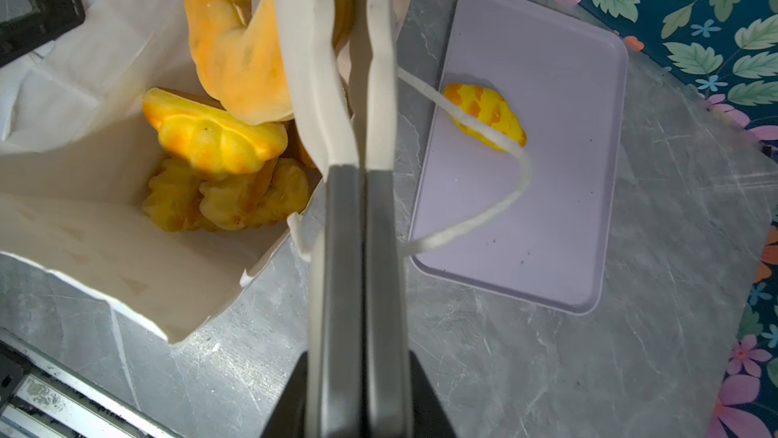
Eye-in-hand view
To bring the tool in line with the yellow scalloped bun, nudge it left.
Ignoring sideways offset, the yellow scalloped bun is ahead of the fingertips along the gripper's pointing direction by 141 mm.
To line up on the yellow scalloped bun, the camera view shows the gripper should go up.
